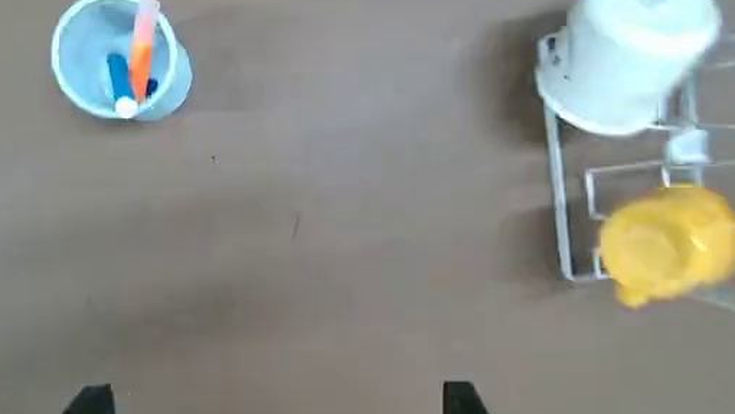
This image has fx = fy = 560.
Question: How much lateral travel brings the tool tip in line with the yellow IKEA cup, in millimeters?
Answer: 244 right

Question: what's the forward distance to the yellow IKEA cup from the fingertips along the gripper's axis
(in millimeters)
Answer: 211

